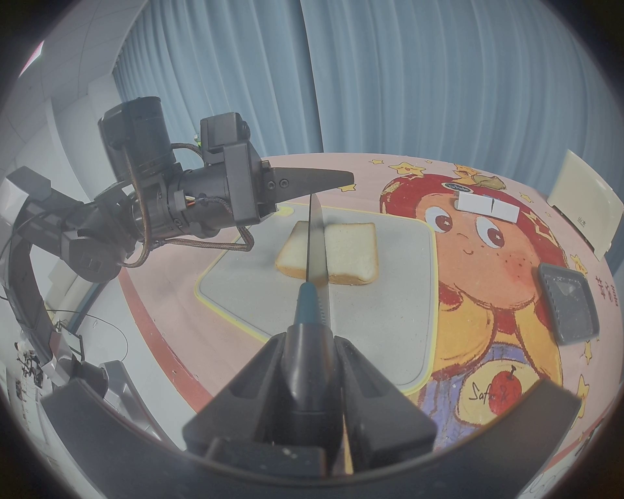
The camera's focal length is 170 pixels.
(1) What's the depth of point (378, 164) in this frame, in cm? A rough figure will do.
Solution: 36 centimetres.
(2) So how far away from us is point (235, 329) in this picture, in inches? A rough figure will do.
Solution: 6 inches.
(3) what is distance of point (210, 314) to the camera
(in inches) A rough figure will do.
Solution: 6 inches.
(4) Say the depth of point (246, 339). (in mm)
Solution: 138 millimetres.
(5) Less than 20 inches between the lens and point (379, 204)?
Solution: Yes.
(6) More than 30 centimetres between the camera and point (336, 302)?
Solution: No.
